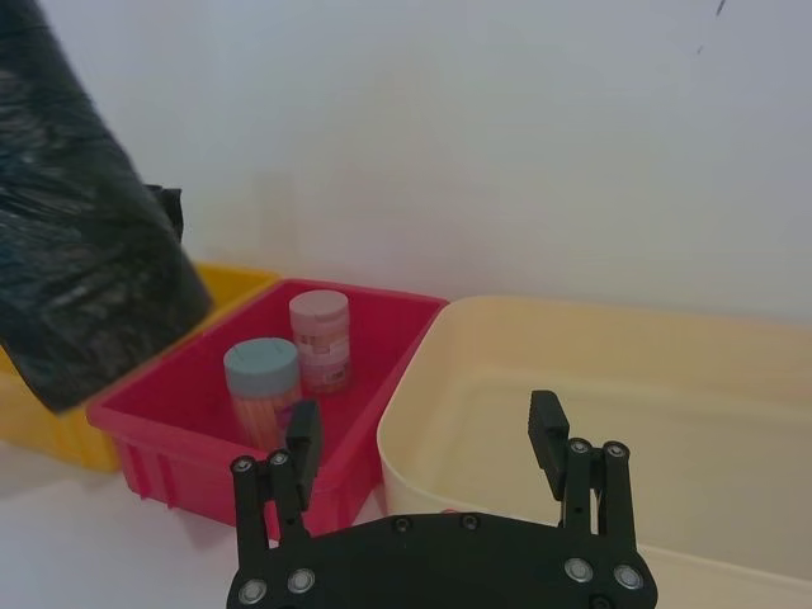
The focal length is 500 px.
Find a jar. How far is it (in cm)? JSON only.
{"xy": [320, 311], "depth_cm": 40.0}
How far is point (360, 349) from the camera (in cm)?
48.2
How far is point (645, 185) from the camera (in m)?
0.421
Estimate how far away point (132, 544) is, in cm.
29.5
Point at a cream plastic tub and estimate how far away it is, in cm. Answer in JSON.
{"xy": [706, 396], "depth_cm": 41.0}
